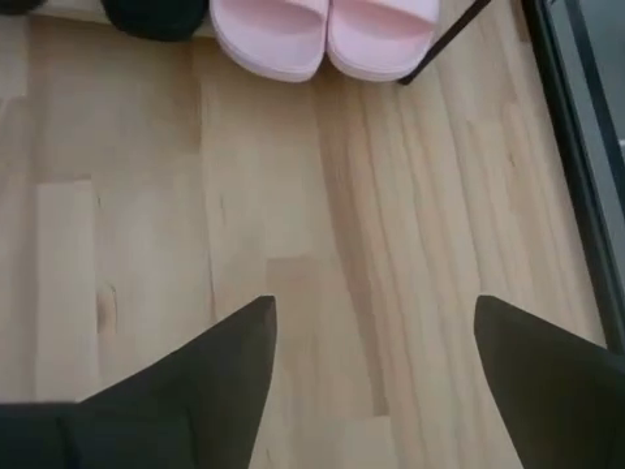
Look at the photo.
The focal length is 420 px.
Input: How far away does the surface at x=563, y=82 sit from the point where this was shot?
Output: 0.463 metres
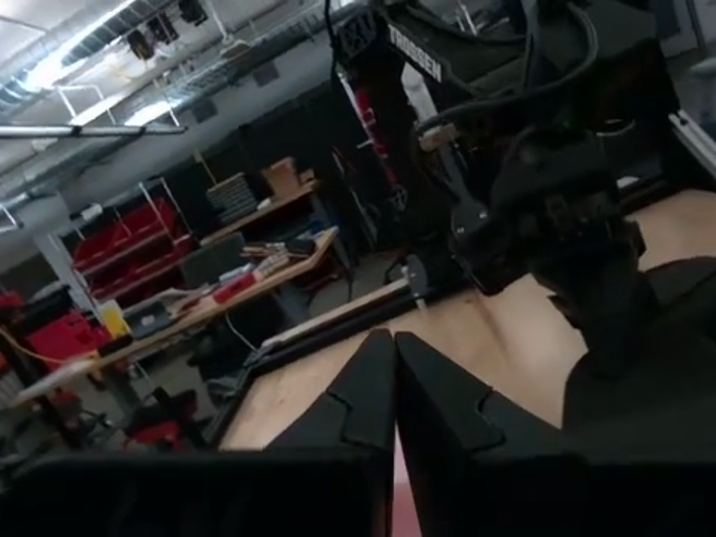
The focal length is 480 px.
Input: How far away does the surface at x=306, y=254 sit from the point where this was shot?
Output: 2.512 metres
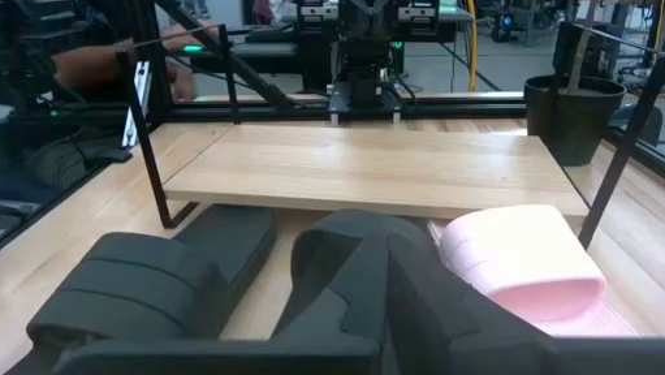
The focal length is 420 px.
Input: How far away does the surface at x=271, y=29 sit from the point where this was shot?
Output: 1.138 metres
